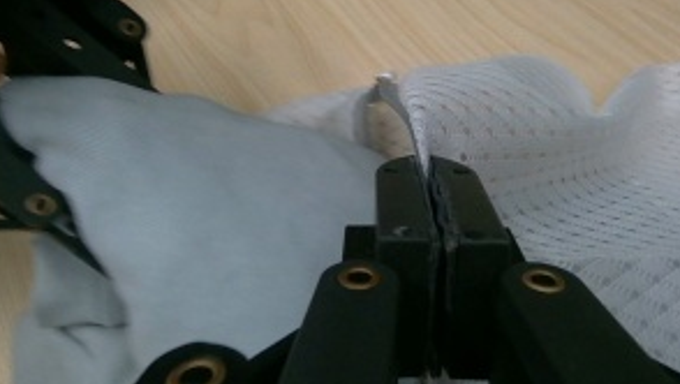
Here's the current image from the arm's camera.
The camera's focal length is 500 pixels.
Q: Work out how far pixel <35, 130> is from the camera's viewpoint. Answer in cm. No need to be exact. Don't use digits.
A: fourteen centimetres
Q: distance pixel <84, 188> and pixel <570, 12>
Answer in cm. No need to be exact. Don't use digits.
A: twenty-five centimetres
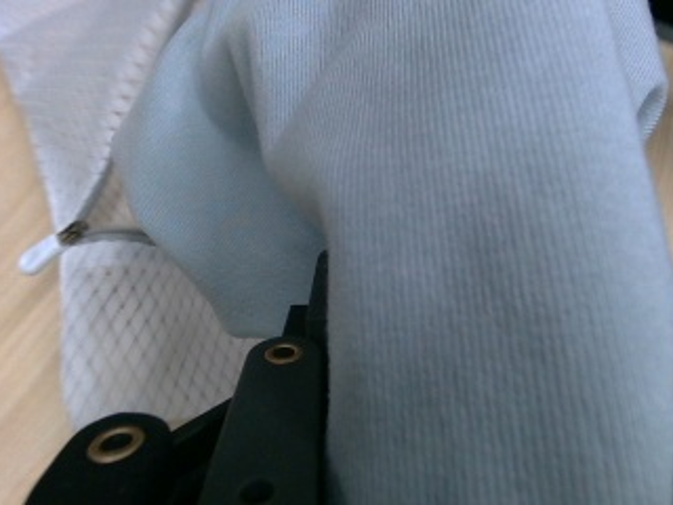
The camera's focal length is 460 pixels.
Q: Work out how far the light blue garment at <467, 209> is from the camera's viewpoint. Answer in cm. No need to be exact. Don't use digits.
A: six centimetres
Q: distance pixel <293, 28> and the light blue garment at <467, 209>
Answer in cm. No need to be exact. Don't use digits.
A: six centimetres
